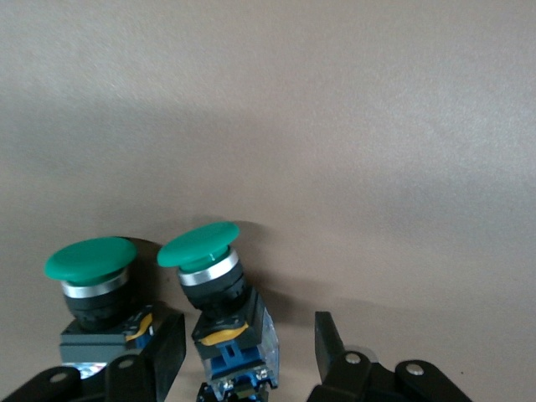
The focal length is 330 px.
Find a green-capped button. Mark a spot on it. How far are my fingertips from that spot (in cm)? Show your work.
Where the fingertips would meet: pixel (250, 327), depth ≈ 16.4 cm
Green-capped button: pixel (202, 247), depth ≈ 14.0 cm
Forward = object depth - fingertip depth = 14.0 - 16.4 = -2.4 cm
Right of the fingertips ≈ -1.9 cm
Down from the fingertips ≈ -4.4 cm
Distance = √(forward² + right² + down²) = √((-2.4)² + (-1.9)² + (-4.4)²) = 5.4 cm
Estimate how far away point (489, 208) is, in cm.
15.7
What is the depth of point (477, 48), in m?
0.141
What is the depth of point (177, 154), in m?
0.158
